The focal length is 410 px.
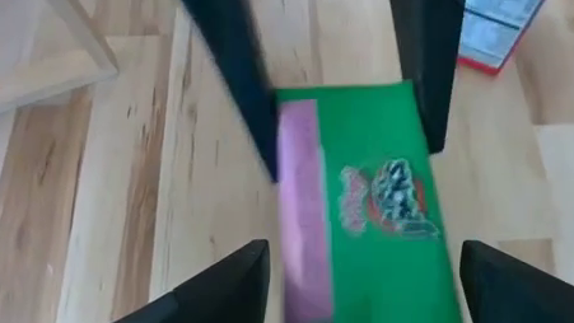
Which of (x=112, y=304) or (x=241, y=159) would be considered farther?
(x=241, y=159)

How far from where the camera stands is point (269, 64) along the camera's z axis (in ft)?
0.869

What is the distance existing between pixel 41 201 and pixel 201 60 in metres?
0.121

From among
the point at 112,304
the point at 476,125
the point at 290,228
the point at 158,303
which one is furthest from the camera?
the point at 476,125

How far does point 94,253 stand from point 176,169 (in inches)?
2.34

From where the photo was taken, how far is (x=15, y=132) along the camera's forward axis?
0.839ft

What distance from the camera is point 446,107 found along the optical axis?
0.105 meters

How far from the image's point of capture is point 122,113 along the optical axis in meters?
0.256

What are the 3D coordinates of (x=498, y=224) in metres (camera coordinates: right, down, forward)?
(0.114, 0.034, 0.210)

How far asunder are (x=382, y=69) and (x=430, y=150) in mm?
161

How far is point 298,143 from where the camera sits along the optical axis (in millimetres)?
101

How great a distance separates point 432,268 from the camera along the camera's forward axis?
0.084m

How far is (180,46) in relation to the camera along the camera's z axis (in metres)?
0.276

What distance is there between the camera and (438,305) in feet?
0.264

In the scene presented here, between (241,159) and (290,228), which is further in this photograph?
(241,159)

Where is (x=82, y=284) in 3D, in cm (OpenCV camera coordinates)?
(-10.2, 6.2, 21.4)

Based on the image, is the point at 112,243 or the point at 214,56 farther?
the point at 112,243

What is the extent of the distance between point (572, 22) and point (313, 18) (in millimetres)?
176

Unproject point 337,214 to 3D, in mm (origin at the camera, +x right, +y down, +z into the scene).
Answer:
(12, 12, 91)

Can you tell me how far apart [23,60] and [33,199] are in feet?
0.316

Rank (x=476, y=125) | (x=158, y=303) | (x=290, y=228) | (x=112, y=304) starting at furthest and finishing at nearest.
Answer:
(x=476, y=125) → (x=112, y=304) → (x=290, y=228) → (x=158, y=303)

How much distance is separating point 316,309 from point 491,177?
178 mm

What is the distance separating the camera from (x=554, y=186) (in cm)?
21.7
